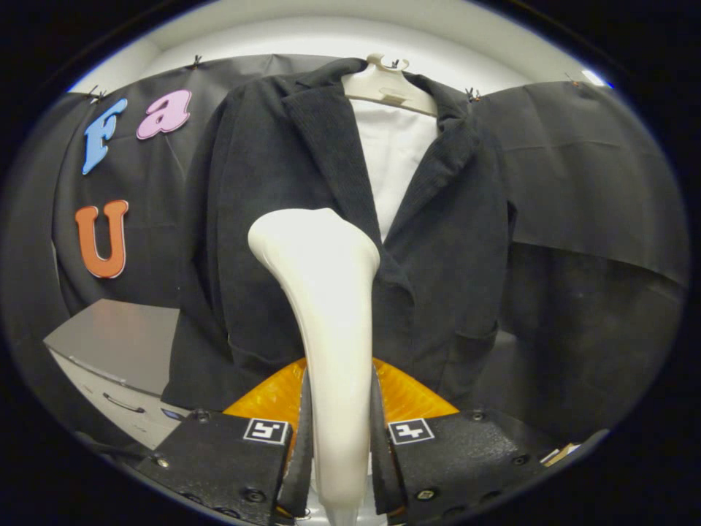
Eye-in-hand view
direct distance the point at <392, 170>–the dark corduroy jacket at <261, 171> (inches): 5.0
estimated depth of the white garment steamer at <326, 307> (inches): 4.6
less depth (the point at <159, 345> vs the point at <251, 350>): point at <251, 350>
